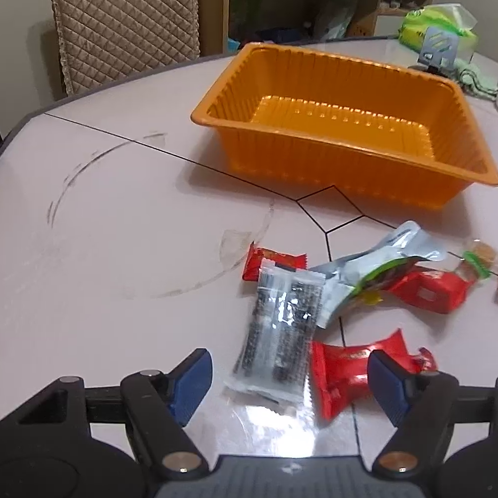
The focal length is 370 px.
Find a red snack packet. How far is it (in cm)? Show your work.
Location: (439, 290)
Edges: (424, 309), (435, 269)
Size in pixels = √((435 - 424)² + (309 - 269)²) = 41 px
True size ≈ 3.0 cm
Depth = focal length · true size / size in pixels = 370 · 3.0 / 41 = 27.1 cm
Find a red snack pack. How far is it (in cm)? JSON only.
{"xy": [337, 369], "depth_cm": 21.6}
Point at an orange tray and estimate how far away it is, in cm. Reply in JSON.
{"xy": [375, 129], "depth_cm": 42.2}
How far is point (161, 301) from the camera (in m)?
0.258
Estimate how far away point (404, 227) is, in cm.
27.0
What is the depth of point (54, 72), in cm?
97.1
